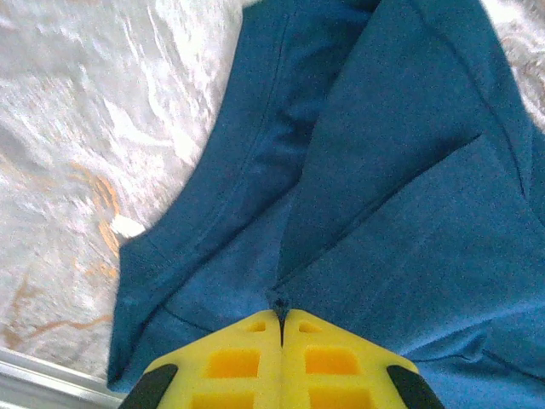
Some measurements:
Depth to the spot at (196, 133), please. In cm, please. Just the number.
17.9
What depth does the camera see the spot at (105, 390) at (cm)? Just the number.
21.6
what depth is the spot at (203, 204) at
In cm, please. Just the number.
18.5
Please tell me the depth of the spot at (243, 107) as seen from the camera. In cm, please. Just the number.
17.3
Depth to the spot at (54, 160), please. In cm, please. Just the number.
17.3
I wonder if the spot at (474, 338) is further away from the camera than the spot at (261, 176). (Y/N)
Y
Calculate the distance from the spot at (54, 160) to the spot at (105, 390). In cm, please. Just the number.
15.1
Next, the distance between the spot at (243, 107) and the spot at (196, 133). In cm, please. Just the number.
2.9
